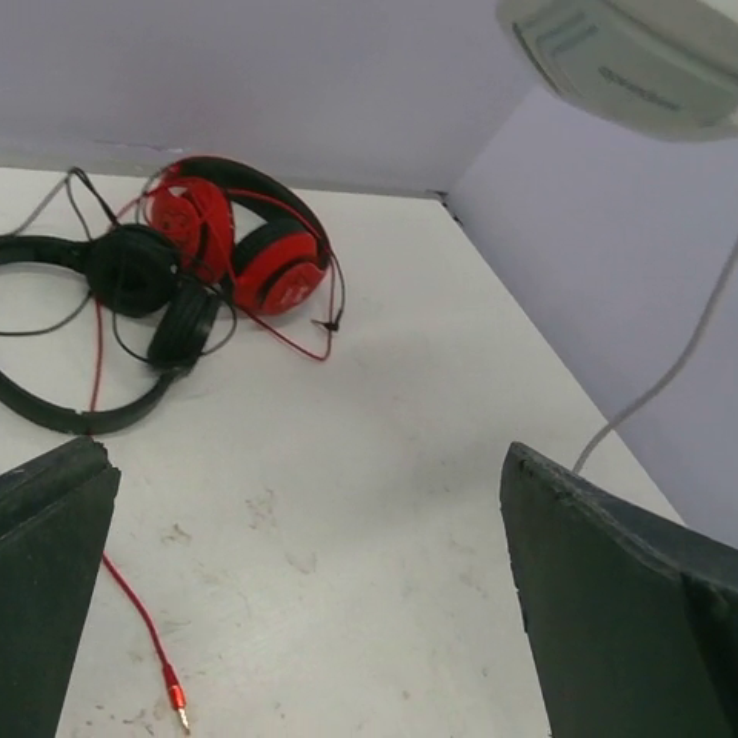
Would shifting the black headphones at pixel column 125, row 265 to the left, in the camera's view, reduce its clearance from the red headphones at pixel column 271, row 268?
No
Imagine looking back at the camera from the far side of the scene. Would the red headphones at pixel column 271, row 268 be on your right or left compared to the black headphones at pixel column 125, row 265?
Left
